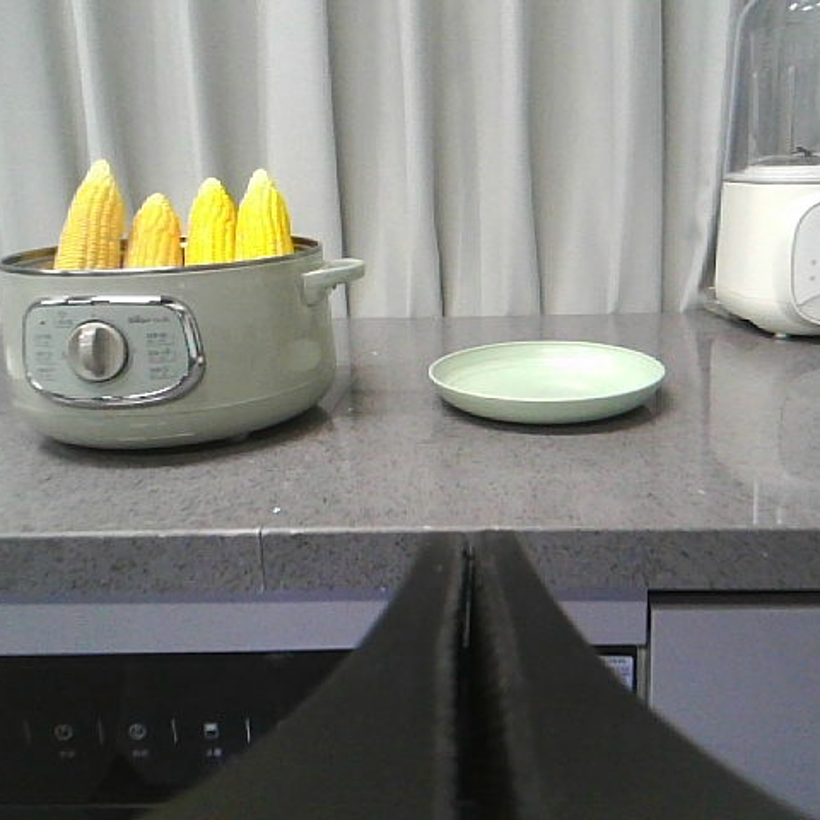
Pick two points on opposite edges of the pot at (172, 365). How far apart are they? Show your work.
True size ≈ 12.3 cm
Edges: (169, 269), (176, 444)
Size in the image = √((176 − 169)² + (444 − 269)²) = 175 px
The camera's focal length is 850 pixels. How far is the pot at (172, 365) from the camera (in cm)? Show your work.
Depth = focal length × true size ÷ size in the image = 850 × 12.3 ÷ 175 = 59.7 cm
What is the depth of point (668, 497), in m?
0.53
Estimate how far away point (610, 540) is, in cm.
48.8
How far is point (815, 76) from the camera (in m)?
0.94
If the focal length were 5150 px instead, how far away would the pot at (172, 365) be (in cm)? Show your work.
Depth = focal length × true size ÷ size in the image = 5150 × 12.3 ÷ 175 = 362.0 cm
